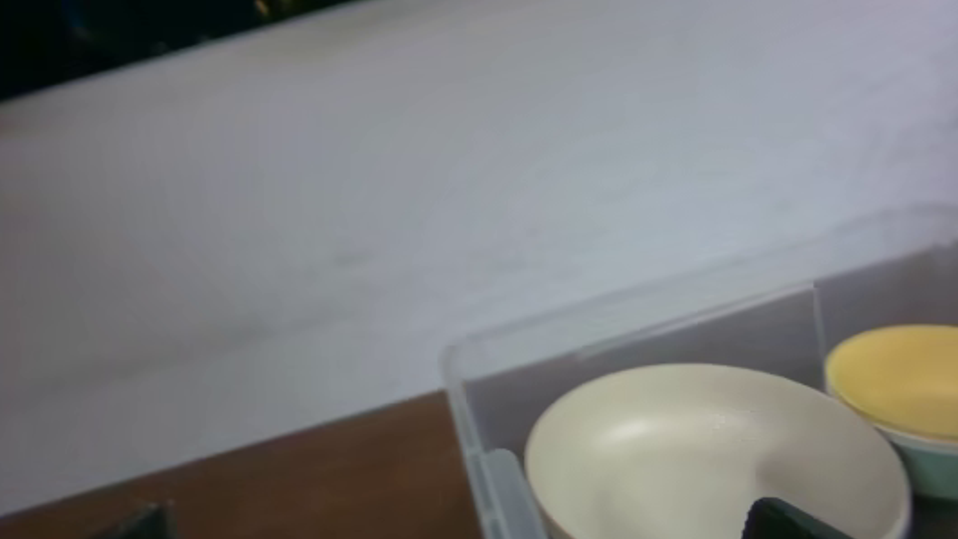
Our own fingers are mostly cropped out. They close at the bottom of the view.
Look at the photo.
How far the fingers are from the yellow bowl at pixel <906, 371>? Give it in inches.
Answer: 17.3 inches away.
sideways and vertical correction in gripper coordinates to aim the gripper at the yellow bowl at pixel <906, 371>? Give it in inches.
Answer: You'd move 12.1 inches to the right and 5.4 inches down.
